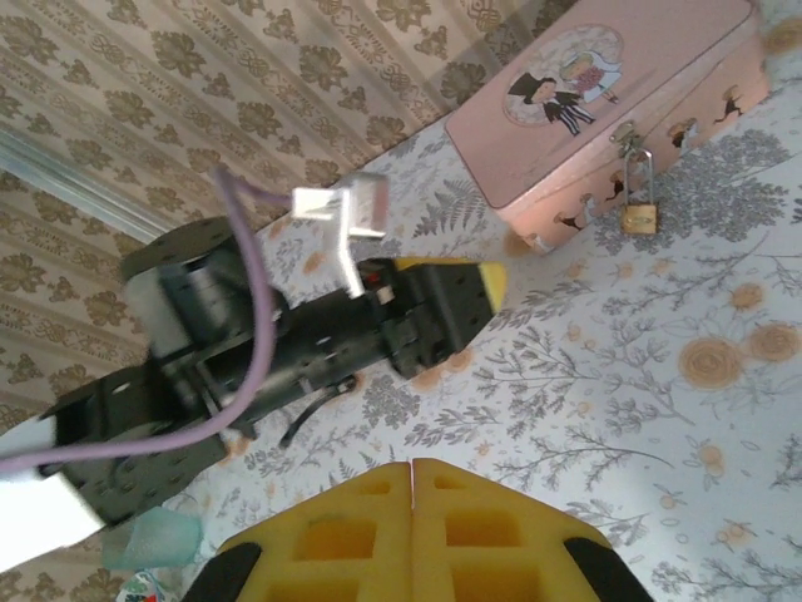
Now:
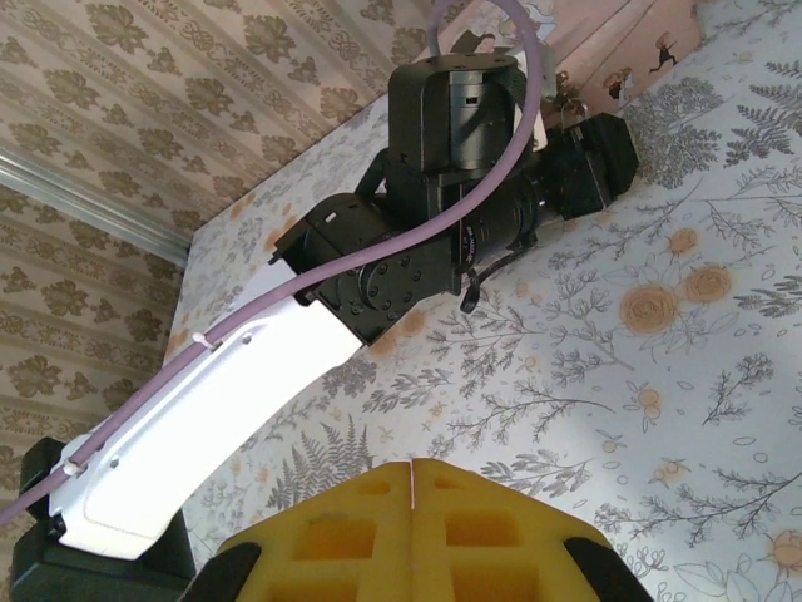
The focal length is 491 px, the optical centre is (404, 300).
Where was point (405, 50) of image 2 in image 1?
[455, 84]
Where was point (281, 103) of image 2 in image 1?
[328, 129]
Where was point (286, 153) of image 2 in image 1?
[328, 177]
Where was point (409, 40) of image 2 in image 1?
[459, 74]
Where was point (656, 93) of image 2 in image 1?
[717, 143]
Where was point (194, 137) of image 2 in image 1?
[241, 157]
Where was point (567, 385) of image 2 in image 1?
[622, 435]
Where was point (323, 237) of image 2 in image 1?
moved
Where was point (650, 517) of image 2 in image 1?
[713, 581]
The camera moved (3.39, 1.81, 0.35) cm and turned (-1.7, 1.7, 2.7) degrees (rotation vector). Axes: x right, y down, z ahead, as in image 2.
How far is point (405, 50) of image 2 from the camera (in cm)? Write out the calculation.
In image 1: (455, 84)
Lens distortion: small
Without the rotation = (455, 84) rotated by (1.7, -1.7, -2.7) degrees = (430, 65)
Parallax in x = 430 - 405 = 25 px
Pixels from centre = 430 - 404 = 26 px
Depth = (focal length · move right - pixels from centre · move ahead) / parallax = (491 · 3.39 - 26 · 0.35) / 25 = (1664.49 - 9.1) / 25 = 1655.39 / 25 = 66.2 cm
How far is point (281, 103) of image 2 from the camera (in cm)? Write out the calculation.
In image 1: (328, 129)
Lens distortion: small
Without the rotation = (328, 129) rotated by (1.7, -1.7, -2.7) degrees = (304, 116)
Parallax in x = 304 - 281 = 23 px
Pixels from centre = 304 - 404 = -100 px
Depth = (focal length · move right - pixels from centre · move ahead) / parallax = (491 · 3.39 - (-100) · 0.35) / 23 = (1664.49 - (-35)) / 23 = 1699.49 / 23 = 73.9 cm
